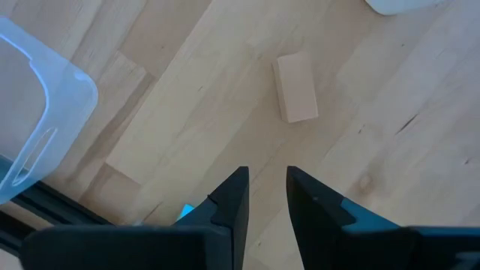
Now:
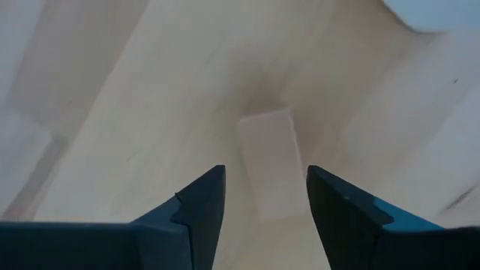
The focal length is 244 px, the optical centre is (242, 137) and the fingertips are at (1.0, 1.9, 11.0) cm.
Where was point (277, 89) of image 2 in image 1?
[297, 45]
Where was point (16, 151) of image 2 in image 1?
[117, 87]
